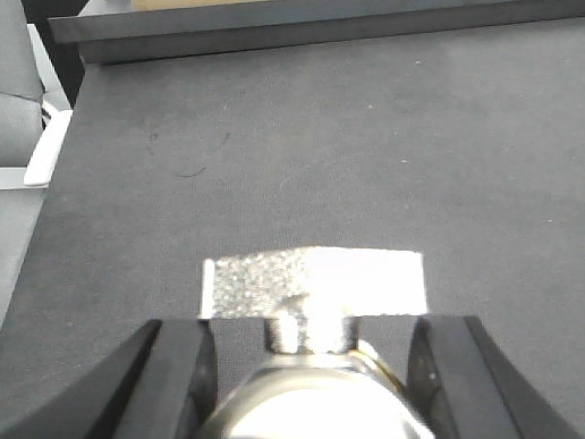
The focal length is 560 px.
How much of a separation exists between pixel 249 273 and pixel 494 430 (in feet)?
0.163

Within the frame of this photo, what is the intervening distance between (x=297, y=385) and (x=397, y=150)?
608 mm

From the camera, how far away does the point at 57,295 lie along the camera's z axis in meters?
0.566

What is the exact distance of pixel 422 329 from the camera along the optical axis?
0.105 meters

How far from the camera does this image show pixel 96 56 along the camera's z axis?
0.825 meters

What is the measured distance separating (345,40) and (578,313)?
510 millimetres

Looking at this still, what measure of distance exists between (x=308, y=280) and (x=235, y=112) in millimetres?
670

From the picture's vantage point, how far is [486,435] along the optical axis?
78 mm

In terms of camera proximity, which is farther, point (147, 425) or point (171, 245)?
point (171, 245)

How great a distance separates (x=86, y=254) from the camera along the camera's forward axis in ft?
1.970

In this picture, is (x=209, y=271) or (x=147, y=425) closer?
(x=147, y=425)

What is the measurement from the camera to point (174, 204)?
0.640 meters

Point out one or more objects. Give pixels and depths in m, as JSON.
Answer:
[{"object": "shiny metal valve", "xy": [314, 395], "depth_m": 0.088}, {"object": "flat winged handle", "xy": [314, 284], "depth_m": 0.103}]

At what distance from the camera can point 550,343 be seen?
48.7 cm

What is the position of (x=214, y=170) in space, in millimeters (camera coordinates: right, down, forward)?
(-93, -59, 674)

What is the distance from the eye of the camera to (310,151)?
686 mm

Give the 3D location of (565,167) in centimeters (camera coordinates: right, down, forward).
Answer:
(31.2, -6.0, 63.5)

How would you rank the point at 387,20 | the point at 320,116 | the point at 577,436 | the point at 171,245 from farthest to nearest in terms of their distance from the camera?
1. the point at 387,20
2. the point at 320,116
3. the point at 171,245
4. the point at 577,436
